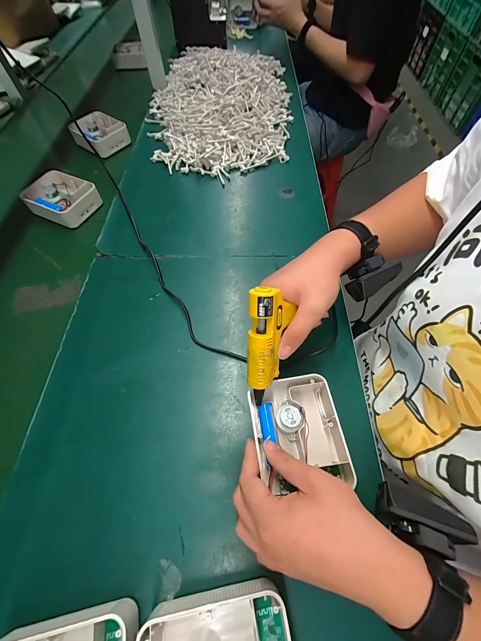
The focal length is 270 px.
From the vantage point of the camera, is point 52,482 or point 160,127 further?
point 160,127

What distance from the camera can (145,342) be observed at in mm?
404

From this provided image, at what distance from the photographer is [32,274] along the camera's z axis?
0.486m

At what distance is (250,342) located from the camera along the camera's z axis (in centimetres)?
29.3

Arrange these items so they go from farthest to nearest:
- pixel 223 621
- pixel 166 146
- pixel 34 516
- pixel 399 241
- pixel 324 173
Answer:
pixel 324 173 → pixel 166 146 → pixel 399 241 → pixel 34 516 → pixel 223 621

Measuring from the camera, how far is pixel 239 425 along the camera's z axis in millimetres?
347

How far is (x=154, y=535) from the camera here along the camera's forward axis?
0.291 m

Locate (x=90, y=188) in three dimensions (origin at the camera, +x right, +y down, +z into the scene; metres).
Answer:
(-0.306, -0.268, 0.547)

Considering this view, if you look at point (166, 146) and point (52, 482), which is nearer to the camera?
point (52, 482)

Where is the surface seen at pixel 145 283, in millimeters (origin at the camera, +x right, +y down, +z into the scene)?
(-164, -63, 463)

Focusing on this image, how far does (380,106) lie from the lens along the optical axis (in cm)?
100.5

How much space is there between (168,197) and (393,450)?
59.1 cm

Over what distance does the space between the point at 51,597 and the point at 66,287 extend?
1.361 ft

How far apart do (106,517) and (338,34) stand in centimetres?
133.1

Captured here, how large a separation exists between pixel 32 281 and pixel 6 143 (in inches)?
22.82

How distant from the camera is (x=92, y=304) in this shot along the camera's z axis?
0.437m

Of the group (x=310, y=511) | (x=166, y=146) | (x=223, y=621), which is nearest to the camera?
(x=310, y=511)

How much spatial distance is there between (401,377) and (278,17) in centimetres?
121.9

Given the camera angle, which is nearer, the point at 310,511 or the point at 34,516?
the point at 310,511

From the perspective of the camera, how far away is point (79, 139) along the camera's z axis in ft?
2.198

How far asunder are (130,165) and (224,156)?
225 millimetres

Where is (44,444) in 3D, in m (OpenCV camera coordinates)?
(-0.246, 0.155, 0.337)

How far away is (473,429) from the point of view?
0.745ft
